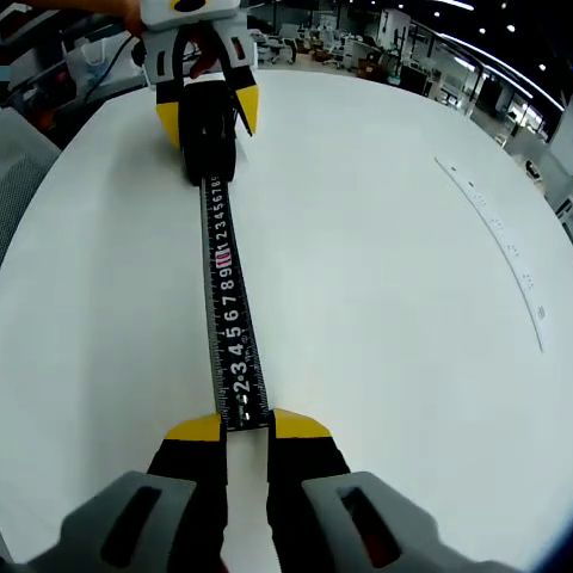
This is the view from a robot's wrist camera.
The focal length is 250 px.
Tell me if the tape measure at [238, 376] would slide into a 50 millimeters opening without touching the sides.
Yep.
